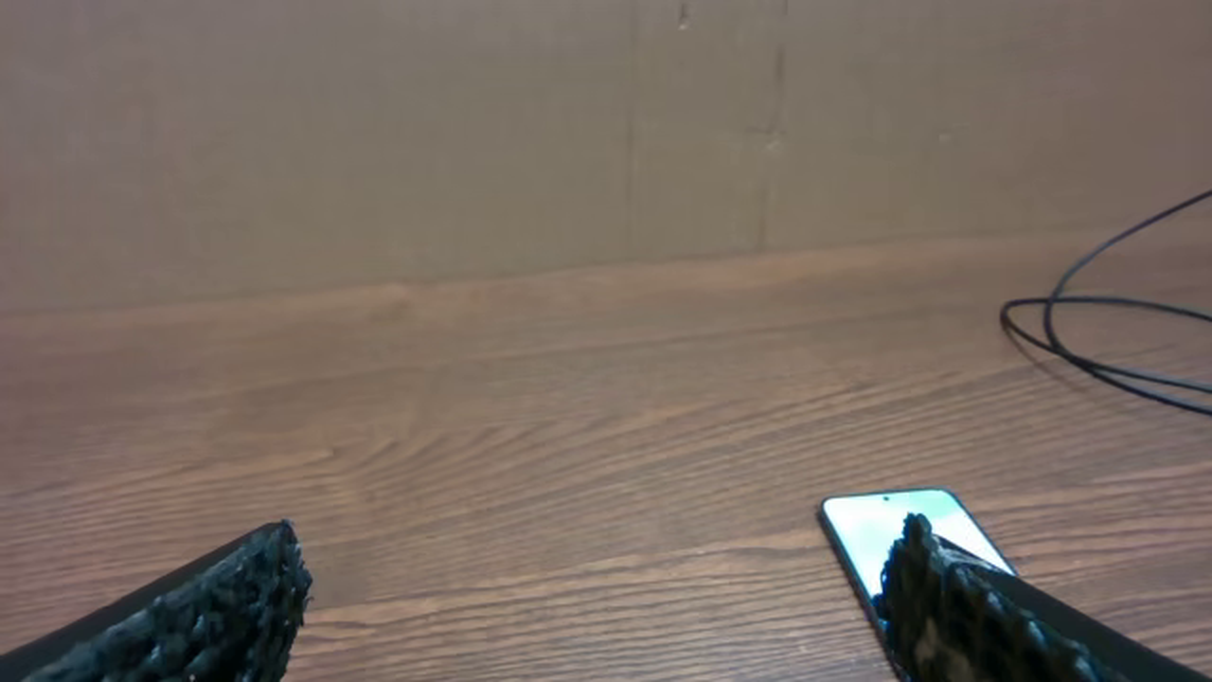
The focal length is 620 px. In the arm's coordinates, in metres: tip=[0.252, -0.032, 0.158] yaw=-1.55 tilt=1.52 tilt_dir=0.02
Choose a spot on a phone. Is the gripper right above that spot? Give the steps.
Phone: at (860, 518)
Spot straight below the gripper: below the image
Gap right in the image ~ 0.132 m
Gap up in the image ~ 0.165 m
Image right, in the arm's axes = (cos(yaw), sin(yaw)) = (cos(-1.55), sin(-1.55)) = (0.021, -1.000)
Image up, in the arm's axes = (-sin(yaw), cos(yaw)) = (1.000, 0.021)
Move = gap right * image right + gap up * image up = 0.132 * (0.021, -1.000) + 0.165 * (1.000, 0.021) = (0.168, -0.129) m
Target = tip + move = (0.252, -0.032) + (0.168, -0.129) = (0.420, -0.161) m
Distance to move = sqrt(0.168**2 + (-0.129)**2) = 0.212 m
Lined up (within 0.02 m)? 0.212 >= 0.02, so no
